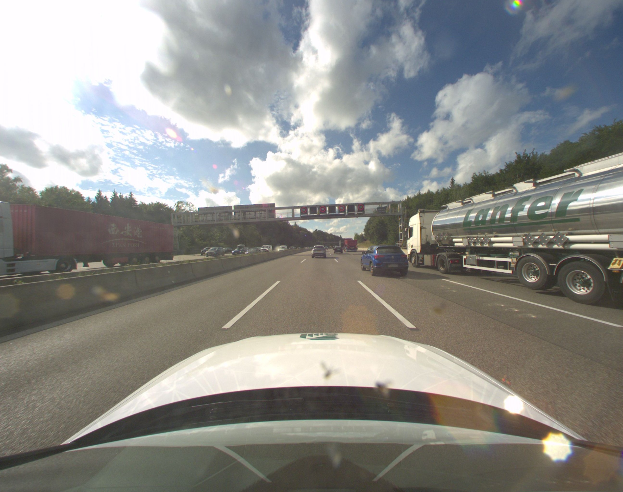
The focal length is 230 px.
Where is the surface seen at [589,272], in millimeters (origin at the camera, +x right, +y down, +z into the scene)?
(6681, 676, 5681)

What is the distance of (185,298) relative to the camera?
6978mm

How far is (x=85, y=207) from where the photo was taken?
5141 centimetres

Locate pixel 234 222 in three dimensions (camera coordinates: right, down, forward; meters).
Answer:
(-16.95, -4.55, 48.35)

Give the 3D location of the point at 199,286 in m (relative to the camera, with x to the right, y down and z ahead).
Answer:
(-4.54, 1.63, 9.07)

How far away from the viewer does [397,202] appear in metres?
46.7

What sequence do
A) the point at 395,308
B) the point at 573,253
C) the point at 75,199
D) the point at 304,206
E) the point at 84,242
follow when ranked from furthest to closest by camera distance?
the point at 75,199 → the point at 304,206 → the point at 84,242 → the point at 573,253 → the point at 395,308

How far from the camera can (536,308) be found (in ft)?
17.8

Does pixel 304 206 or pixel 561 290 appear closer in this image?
pixel 561 290

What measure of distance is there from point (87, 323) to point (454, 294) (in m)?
9.25

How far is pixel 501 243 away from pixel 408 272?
3.41 m

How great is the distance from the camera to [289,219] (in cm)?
4892

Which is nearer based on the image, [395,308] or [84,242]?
[395,308]

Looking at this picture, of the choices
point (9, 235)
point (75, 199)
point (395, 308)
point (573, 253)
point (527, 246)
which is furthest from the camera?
point (75, 199)

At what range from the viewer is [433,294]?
23.1 feet

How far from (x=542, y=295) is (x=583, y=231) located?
6.48 feet

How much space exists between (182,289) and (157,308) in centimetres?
292

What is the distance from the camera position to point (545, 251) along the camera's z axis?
721 cm

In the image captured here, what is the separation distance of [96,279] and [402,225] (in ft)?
153

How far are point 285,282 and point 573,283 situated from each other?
8848 mm

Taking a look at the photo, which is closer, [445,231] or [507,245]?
[507,245]

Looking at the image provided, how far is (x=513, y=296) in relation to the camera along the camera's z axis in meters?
6.64

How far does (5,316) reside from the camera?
14.8 ft
